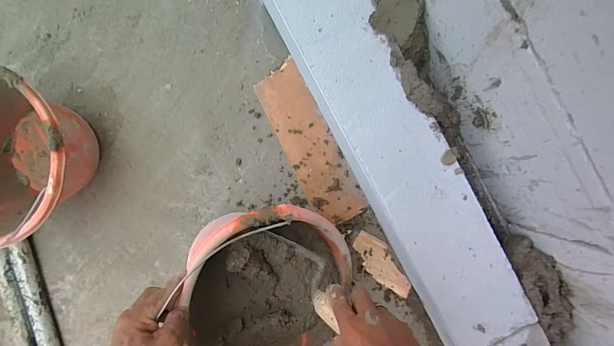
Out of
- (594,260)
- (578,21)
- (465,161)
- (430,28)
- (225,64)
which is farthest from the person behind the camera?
(225,64)

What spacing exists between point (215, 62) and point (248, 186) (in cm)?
22.7

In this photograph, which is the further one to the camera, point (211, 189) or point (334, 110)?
point (211, 189)

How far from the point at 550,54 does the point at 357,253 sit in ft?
1.422

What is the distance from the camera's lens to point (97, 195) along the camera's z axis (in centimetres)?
62.2

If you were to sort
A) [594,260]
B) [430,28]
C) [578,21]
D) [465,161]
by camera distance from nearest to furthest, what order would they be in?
[578,21]
[594,260]
[430,28]
[465,161]

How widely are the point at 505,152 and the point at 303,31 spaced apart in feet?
0.889

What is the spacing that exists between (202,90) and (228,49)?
0.087 m

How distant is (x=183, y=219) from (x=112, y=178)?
0.152m

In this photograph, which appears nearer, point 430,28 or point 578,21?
point 578,21

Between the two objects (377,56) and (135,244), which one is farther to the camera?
(135,244)

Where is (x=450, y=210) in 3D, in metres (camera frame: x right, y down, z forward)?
(0.168, 0.043, 0.397)

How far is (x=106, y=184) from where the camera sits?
621mm

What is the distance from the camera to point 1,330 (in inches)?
25.27

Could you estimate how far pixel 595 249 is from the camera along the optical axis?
326mm

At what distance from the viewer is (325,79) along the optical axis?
0.394 m

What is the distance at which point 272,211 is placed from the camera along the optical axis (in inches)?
16.95

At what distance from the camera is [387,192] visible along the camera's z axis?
0.398 meters

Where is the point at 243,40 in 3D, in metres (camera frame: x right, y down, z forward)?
(-0.111, -0.233, 0.595)

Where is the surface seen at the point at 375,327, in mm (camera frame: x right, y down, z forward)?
(67, 151, 331)

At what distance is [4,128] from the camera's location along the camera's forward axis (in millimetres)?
587

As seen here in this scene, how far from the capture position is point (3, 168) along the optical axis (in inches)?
22.91

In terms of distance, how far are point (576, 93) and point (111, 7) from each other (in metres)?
0.699
